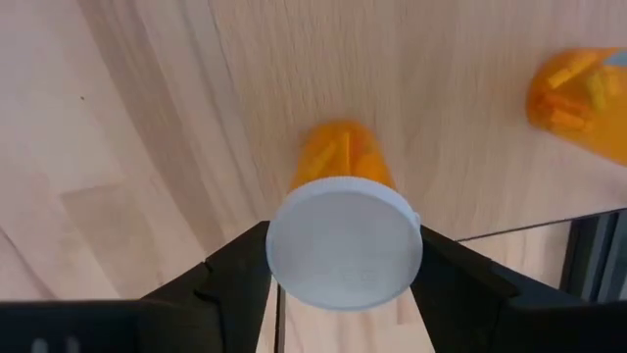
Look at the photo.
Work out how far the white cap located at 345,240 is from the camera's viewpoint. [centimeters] Maybe 8.8 cm.
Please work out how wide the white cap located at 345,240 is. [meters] roughly 0.042 m
